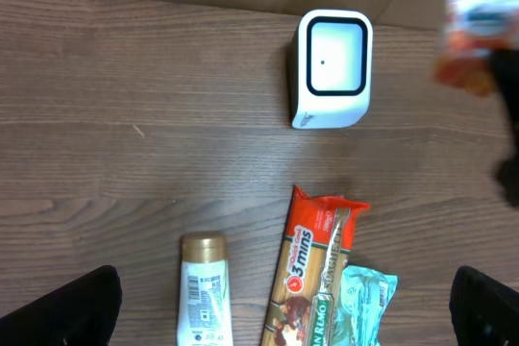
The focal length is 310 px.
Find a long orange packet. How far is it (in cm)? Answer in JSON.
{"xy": [319, 235], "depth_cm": 36.0}
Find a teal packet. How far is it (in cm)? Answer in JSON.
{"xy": [368, 286], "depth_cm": 37.6}
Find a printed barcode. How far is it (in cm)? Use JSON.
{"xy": [193, 279], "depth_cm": 32.9}
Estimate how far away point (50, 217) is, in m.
0.346
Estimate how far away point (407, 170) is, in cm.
43.9
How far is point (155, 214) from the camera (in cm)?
36.8
